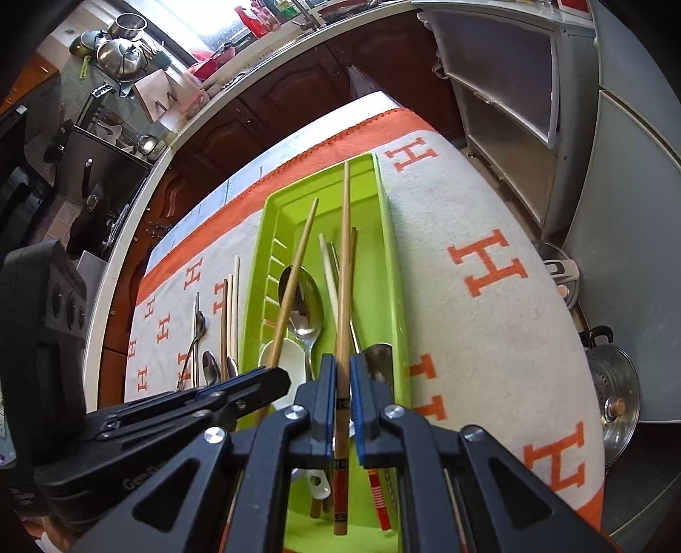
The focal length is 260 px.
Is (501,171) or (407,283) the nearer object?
(407,283)

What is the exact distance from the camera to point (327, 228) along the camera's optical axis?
0.249m

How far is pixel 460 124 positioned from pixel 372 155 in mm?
1030

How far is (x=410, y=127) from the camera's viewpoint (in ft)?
0.852

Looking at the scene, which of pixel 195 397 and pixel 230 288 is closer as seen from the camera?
pixel 195 397

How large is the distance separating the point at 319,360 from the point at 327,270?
0.071 metres

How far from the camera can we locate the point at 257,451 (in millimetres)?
60

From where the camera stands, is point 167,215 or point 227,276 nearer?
point 227,276

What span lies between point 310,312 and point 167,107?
133.6 cm

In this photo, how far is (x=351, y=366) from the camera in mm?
110

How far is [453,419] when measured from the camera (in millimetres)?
137

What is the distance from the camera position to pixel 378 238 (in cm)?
21.7

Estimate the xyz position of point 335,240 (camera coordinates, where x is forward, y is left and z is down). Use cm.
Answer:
(23.9, 0.5, -4.9)

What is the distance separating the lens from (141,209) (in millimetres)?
598

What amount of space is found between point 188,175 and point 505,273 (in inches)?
44.03

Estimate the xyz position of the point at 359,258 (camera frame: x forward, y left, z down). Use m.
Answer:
(0.217, -0.015, -0.029)

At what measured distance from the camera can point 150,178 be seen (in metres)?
0.646
